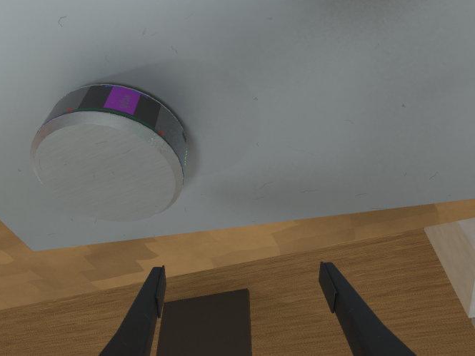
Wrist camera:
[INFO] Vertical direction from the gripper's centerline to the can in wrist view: up
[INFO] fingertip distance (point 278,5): 12 cm
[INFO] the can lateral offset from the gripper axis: left 7 cm
